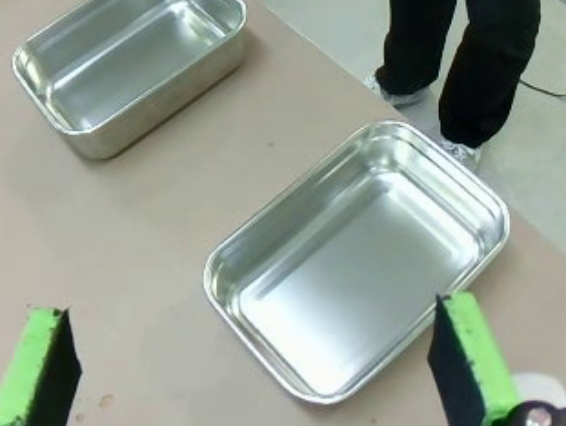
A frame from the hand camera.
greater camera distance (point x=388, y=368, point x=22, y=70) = point x=22, y=70
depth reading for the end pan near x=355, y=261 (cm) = 46.7
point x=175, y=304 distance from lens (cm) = 46.3
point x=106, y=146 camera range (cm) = 50.0
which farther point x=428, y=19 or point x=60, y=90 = point x=428, y=19
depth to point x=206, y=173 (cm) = 50.9
